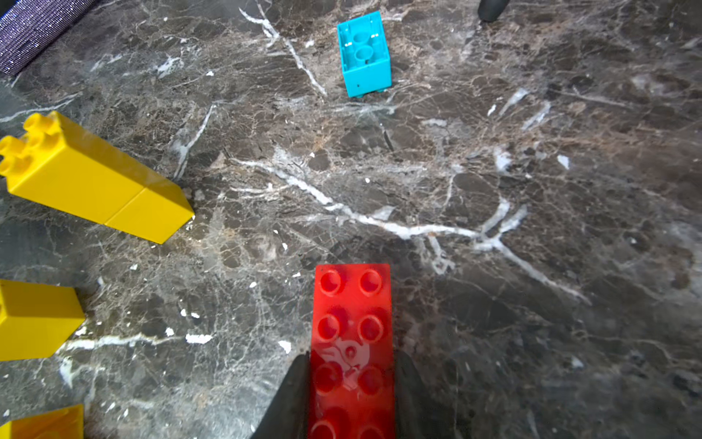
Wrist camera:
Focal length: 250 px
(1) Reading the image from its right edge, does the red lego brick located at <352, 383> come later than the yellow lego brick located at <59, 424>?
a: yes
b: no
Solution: b
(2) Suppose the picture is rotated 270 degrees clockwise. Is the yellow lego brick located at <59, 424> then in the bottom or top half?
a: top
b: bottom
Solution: b
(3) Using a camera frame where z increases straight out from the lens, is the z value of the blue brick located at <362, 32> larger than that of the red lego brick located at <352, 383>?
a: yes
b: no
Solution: a
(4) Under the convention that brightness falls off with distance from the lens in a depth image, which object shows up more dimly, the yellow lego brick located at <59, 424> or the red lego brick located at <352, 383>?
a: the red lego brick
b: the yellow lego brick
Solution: b
